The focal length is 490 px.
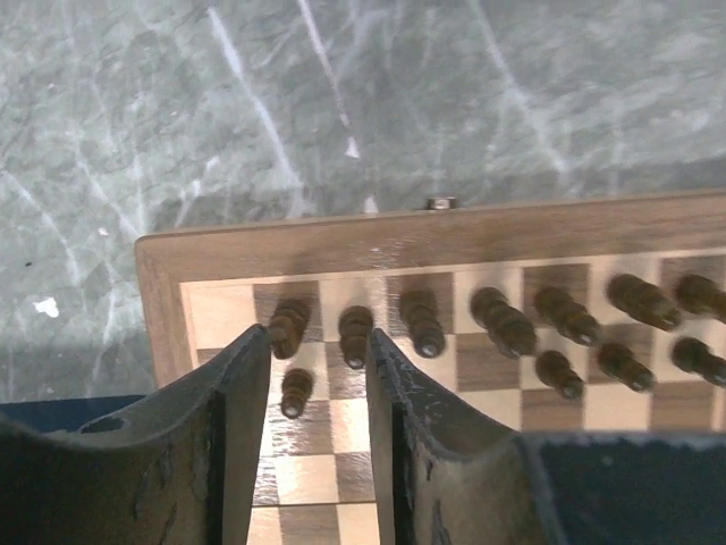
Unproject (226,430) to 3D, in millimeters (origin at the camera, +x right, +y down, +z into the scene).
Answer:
(-26, 30, 91)

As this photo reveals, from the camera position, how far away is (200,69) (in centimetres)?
22.6

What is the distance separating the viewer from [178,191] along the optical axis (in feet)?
0.782

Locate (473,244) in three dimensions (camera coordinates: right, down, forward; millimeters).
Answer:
(49, -12, 222)

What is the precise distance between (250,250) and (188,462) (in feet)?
0.520

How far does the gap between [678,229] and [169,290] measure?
0.231m

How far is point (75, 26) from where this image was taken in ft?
0.723

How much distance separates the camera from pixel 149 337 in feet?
0.753

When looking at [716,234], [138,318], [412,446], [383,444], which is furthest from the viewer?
[138,318]

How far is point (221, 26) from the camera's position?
0.222 metres

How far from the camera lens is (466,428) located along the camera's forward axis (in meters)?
0.074

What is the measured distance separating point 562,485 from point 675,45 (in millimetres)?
260

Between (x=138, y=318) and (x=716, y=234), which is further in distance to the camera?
(x=138, y=318)

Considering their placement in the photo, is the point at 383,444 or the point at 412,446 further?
the point at 383,444

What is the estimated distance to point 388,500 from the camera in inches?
3.63

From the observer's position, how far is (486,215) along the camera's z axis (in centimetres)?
21.9
